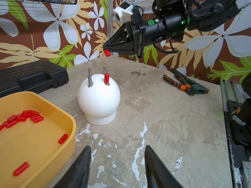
how far between the tool case at x=22, y=78 and the walls at x=18, y=40
Answer in millimetres. Reply in plain English.
Answer: The straight-line distance between the tool case at x=22, y=78 and the walls at x=18, y=40 is 187 mm.
the worktop at x=164, y=122 further from lens than the ball at x=99, y=100
Answer: Yes.
Please report the distance between the lens and the spot at x=113, y=156. Answer in millimetres. Reply in plain English.
Answer: The z-distance from the camera to the spot at x=113, y=156 is 236 mm.
what depth is the tool case at x=22, y=78 at
Answer in millimetres. Reply in plain English.
Answer: Seen from the camera, the tool case at x=22, y=78 lies at a depth of 337 mm.
